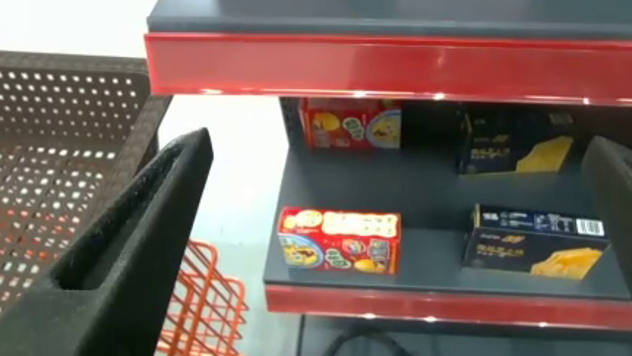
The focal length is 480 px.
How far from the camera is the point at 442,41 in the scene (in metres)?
0.30

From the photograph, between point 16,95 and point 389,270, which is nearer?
point 16,95

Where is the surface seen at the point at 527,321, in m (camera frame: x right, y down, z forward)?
(0.313, 0.212, 0.677)

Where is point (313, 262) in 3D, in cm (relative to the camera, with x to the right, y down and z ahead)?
(-0.1, 13.1, 74.3)

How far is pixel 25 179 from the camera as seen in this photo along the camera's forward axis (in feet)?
1.50

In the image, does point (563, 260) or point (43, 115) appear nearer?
point (43, 115)

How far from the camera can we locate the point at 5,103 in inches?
17.68

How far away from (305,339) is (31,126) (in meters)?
0.89

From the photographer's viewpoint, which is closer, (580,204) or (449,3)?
(449,3)

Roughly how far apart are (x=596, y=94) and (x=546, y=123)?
1.370 ft

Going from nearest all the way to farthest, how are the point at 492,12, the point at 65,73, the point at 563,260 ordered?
1. the point at 492,12
2. the point at 65,73
3. the point at 563,260

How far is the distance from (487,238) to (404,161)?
0.23 m

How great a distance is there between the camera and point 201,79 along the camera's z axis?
1.111 ft

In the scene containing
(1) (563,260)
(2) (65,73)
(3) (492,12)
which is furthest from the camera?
(1) (563,260)

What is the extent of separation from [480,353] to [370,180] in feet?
1.97

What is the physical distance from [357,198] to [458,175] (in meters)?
0.17

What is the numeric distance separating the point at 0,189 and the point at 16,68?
11.6cm

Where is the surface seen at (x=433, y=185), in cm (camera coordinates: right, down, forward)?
(19.5, 1.2, 77.3)

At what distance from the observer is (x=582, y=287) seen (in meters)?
0.64

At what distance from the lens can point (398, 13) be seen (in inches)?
12.31

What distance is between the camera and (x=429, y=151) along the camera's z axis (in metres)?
0.81

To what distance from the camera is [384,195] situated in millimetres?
787

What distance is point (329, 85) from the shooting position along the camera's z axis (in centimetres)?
32.4
